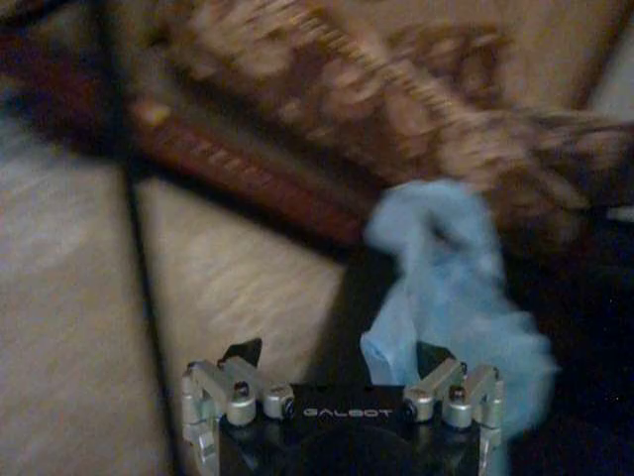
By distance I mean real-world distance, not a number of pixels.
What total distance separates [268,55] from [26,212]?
0.494 meters

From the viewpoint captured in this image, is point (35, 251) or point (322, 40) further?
point (322, 40)

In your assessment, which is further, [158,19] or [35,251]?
[158,19]

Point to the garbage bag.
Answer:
[451,278]

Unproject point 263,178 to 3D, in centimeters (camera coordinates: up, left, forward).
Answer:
(12.2, 15.2, 83.1)

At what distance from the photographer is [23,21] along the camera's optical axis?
629 mm

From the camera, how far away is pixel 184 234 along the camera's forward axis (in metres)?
0.752

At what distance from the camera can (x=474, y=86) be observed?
57.68 inches

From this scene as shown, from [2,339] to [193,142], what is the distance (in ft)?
1.538

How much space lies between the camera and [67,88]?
26.56 inches

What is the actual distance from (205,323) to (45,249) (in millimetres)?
277

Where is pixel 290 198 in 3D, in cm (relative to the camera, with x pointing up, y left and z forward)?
(8.7, 8.4, 86.6)

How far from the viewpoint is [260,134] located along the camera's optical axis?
79.2cm

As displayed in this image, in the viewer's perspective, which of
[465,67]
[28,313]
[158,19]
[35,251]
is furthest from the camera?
[465,67]

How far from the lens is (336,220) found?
0.921m

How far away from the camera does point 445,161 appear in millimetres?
839

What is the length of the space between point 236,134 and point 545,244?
89.2 centimetres

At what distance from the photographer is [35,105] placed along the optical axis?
0.675m
